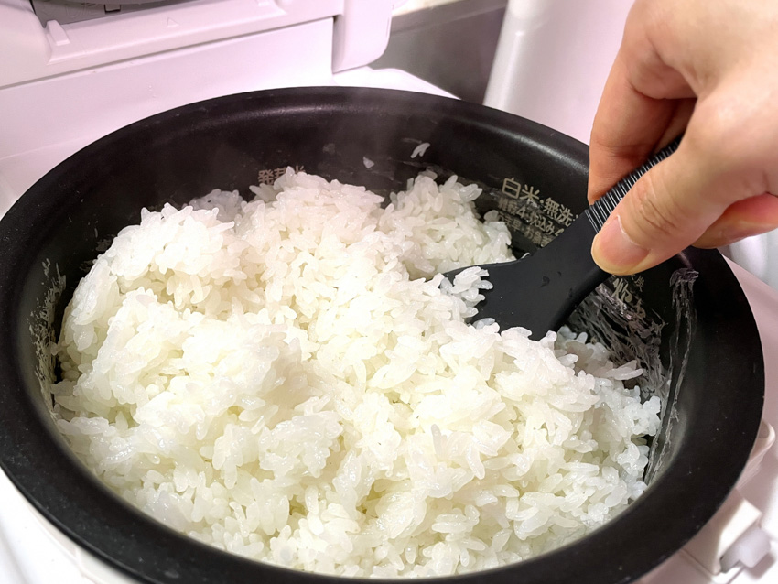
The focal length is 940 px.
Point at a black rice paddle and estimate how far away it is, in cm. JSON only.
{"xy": [555, 268], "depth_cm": 38.5}
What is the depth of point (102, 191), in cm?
37.6
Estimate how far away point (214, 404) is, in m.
0.332
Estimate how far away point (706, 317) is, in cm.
33.7
